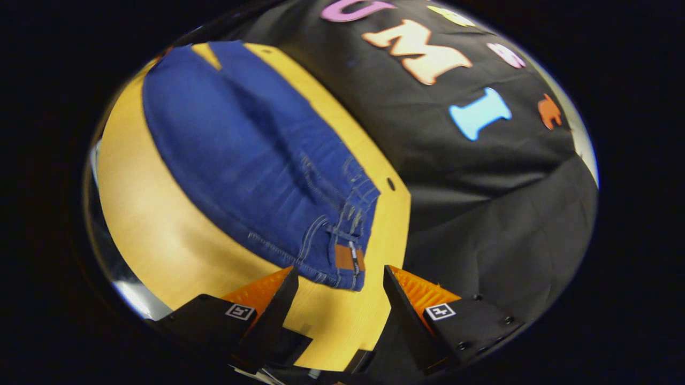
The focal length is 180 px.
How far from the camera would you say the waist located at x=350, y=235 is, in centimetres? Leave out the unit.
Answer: 30.4
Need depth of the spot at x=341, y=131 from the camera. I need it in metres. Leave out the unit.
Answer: 0.467
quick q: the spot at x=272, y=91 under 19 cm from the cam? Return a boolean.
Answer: False
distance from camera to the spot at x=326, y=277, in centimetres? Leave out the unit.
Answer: 22.6
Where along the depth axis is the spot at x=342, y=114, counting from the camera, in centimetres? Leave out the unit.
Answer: 54.0
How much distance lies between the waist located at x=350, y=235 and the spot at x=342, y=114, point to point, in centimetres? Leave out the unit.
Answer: 47.4
